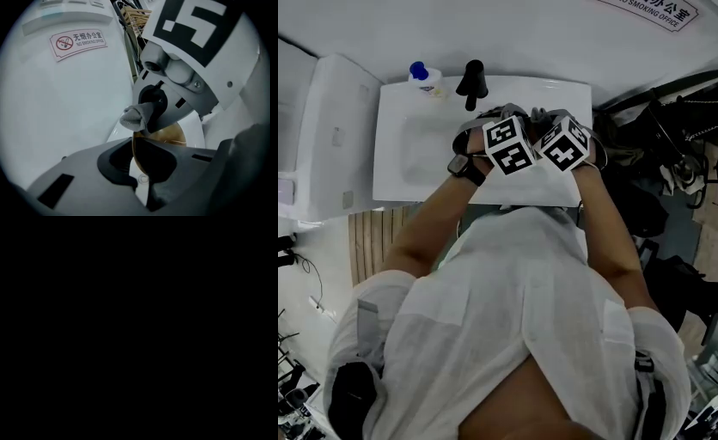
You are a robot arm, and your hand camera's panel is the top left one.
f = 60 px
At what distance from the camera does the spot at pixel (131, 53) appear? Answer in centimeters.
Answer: That's 34.2 centimeters.
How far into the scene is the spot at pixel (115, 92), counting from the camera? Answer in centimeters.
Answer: 33.9 centimeters.
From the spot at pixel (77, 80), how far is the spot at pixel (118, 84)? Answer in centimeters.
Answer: Straight line: 21.7 centimeters.
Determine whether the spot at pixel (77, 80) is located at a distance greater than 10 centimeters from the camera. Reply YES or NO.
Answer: YES
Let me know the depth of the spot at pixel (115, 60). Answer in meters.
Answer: About 0.313 meters from the camera.
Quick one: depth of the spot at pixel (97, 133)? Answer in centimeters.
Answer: Roughly 25.2 centimeters from the viewpoint.
